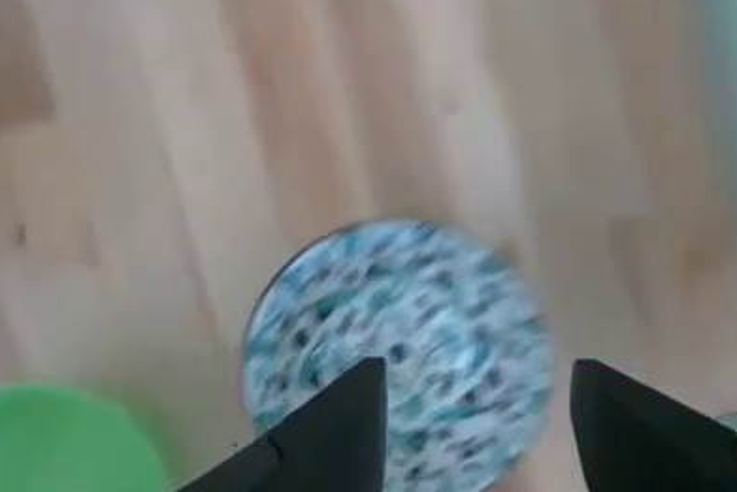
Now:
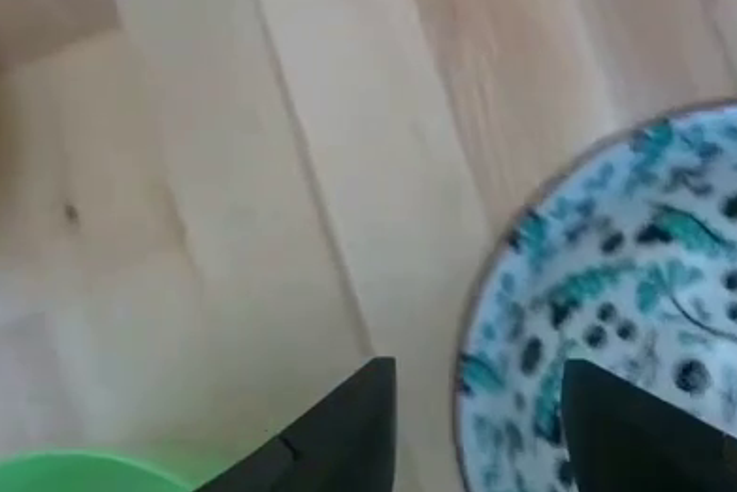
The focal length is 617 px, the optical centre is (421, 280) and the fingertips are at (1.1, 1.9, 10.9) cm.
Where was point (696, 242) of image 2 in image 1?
[399, 279]
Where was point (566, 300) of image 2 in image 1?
[326, 308]
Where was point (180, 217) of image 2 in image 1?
[96, 242]
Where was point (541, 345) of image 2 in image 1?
[308, 333]
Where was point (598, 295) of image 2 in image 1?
[344, 305]
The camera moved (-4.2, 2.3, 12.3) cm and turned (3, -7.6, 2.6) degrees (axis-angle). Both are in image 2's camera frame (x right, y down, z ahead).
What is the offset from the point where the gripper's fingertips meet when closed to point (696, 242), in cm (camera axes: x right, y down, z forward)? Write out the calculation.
Same point in image 1: (399, 279)
Lens distortion: small
With the camera's turn undone = (399, 279) rotated by (-3, 7.6, -2.6) degrees = (482, 311)
Disparity in x = 482 - 696 = -214 px
Pixels from centre = 482 - 421 = 61 px
Depth = (focal length * move right - pixels from centre * move ahead) / disparity = (617 * (-4.2) - 61 * 12.3) / (-214) = (-2591.4 - 750.3) / (-214) = -3341.7 / (-214) = 15.6 cm
Right of the camera = (x - centre x) * depth / focal length = (696 - 421) * 15.6 / 617 = 7.0 cm
Down from the camera = (y - centre y) * depth / focal length = (242 - 280) * 15.6 / 617 = -1.0 cm
From the fingertips = (right, down, depth) - fingertips = (7.0, -1.0, 15.6) - (1.1, 1.9, 10.9) = (5.9, -2.9, 4.7) cm
If I closed now, would that point be between the fingertips? no
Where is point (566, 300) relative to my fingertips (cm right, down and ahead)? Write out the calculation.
Same point in image 1: (326, 308)
Lens distortion: small
With the camera's turn undone = (326, 308) rotated by (-3, 7.6, -2.6) degrees = (410, 342)
Disparity in x = 410 - 566 = -156 px
Pixels from centre = 410 - 421 = -11 px
Depth = (focal length * move right - pixels from centre * move ahead) / disparity = (617 * (-4.2) - (-11) * 12.3) / (-156) = (-2591.4 - (-135.3)) / (-156) = -2456.1 / (-156) = 15.7 cm
Right of the camera = (x - centre x) * depth / focal length = (566 - 421) * 15.7 / 617 = 3.7 cm
Down from the camera = (y - centre y) * depth / focal length = (300 - 280) * 15.7 / 617 = 0.5 cm
From the fingertips = (right, down, depth) - fingertips = (3.7, 0.5, 15.7) - (1.1, 1.9, 10.9) = (2.6, -1.4, 4.8) cm
If I closed now, would that point be between the fingertips? no
